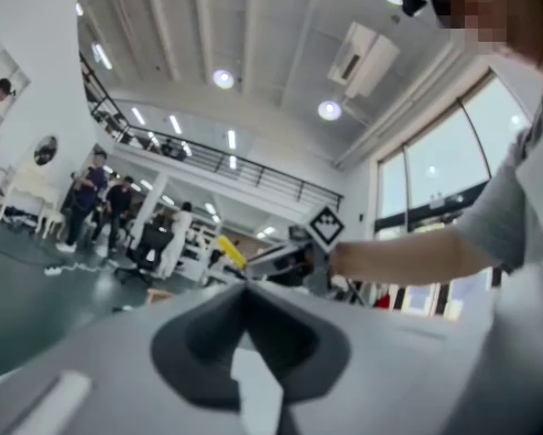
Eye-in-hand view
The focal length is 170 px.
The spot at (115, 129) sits 3.43 m from the camera.
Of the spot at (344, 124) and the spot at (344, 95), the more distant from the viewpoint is the spot at (344, 124).
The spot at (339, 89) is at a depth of 3.75 m.
